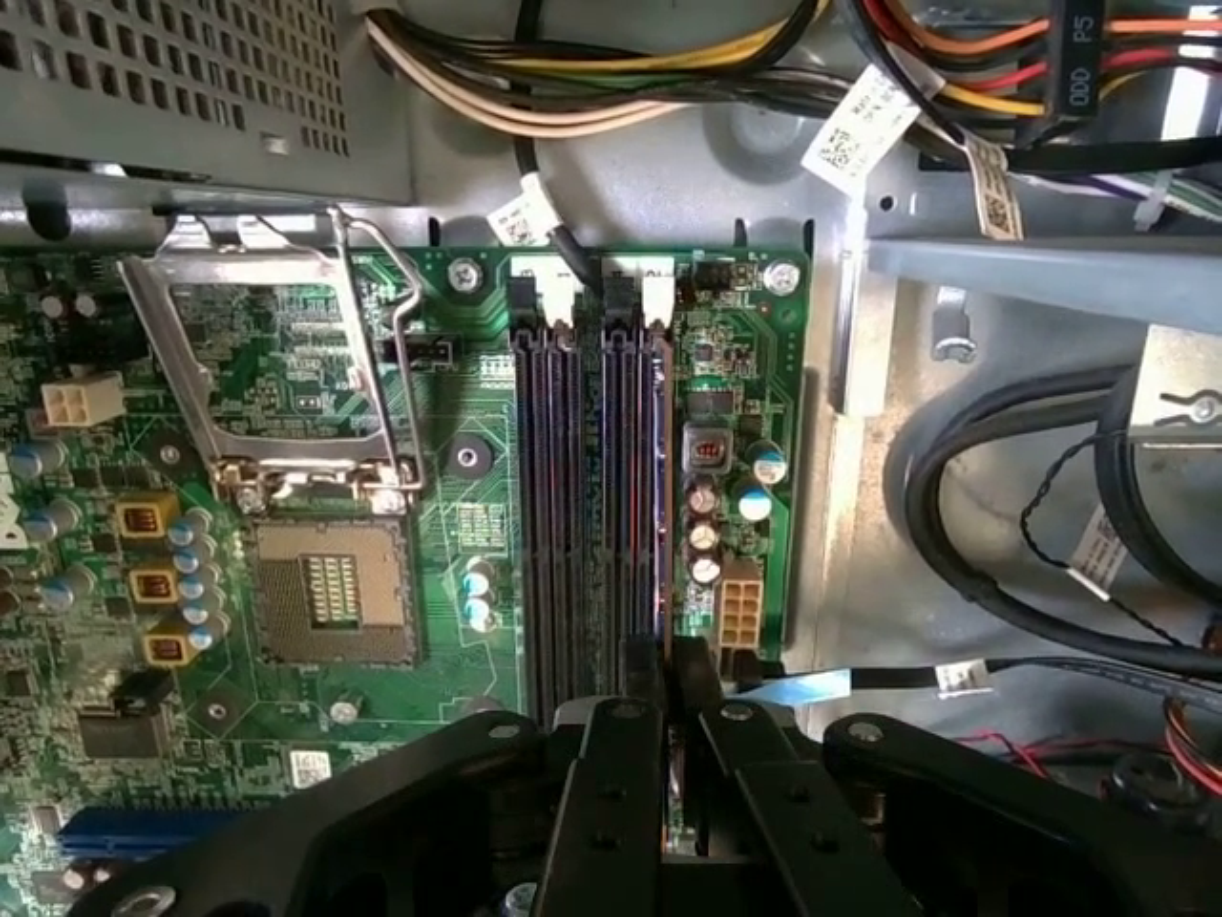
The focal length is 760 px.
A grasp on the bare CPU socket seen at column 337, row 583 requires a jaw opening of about 4 cm.
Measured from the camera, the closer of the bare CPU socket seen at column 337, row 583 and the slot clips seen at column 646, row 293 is the slot clips.
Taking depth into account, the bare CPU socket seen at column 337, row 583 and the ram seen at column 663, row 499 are 9 cm apart.
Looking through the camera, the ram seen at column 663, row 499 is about 18 cm away.
